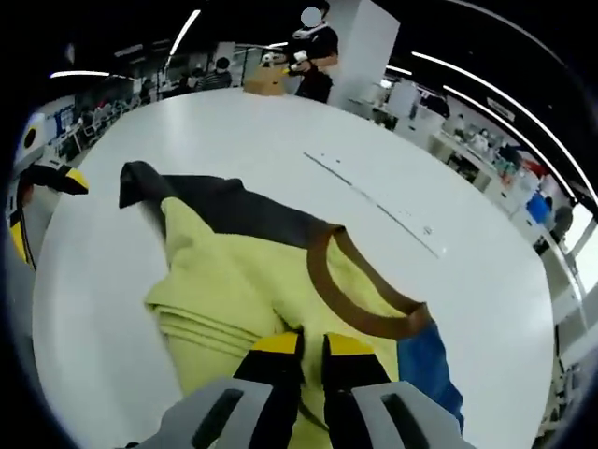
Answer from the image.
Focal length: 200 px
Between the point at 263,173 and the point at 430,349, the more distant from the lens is the point at 263,173.
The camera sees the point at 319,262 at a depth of 18 centimeters.
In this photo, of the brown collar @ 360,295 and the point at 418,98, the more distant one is the point at 418,98.
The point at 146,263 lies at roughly 14 centimeters from the camera.
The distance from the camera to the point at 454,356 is 13 centimeters.
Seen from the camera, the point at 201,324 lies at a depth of 10 centimeters.
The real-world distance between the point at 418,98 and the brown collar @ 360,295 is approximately 241 centimeters.
